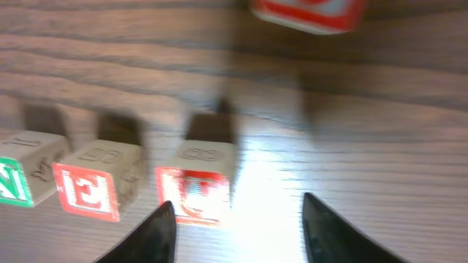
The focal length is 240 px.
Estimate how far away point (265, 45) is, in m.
0.106
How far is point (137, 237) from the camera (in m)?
0.066
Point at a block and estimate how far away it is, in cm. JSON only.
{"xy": [31, 149], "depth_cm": 12.6}
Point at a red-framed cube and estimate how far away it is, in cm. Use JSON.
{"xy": [195, 174], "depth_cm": 10.1}
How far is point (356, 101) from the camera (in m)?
0.108
